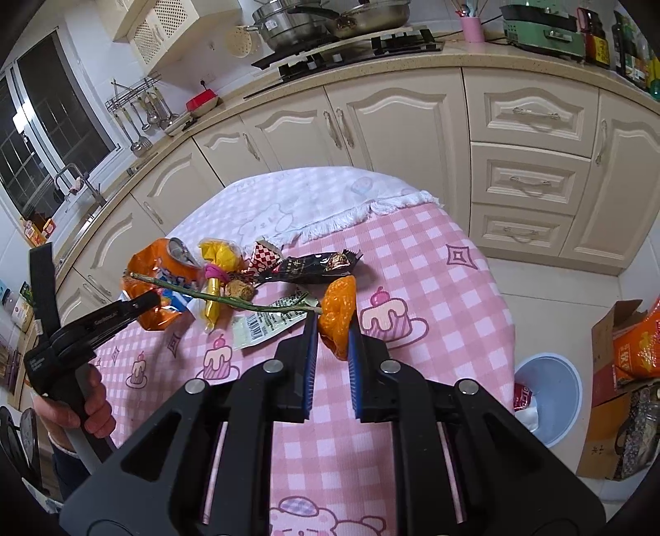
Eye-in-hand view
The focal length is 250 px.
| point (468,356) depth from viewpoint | 13.6 centimeters |
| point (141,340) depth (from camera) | 25.4 centimeters |
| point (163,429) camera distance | 4.7 centimeters |
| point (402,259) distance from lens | 20.6 centimeters |
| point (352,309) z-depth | 11.6 centimeters |
